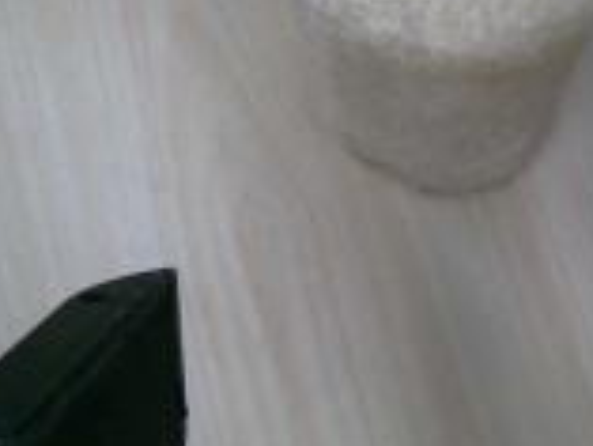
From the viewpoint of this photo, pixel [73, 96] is 22cm away.
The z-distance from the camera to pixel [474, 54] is 13cm.
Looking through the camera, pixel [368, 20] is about 13cm away.
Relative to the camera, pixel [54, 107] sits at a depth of 22cm.
